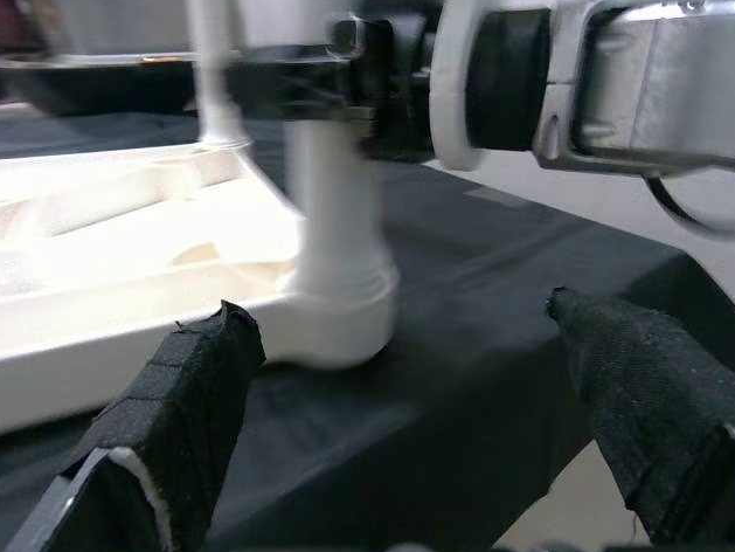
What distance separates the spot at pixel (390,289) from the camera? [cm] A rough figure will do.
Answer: 24 centimetres
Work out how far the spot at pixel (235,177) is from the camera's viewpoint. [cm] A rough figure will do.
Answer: 43 centimetres
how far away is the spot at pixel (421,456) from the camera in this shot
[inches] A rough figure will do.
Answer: 9 inches
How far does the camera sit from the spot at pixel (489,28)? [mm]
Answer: 158 millimetres
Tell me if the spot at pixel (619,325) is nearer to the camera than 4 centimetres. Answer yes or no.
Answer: no
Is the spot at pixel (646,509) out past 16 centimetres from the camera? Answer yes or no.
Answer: no
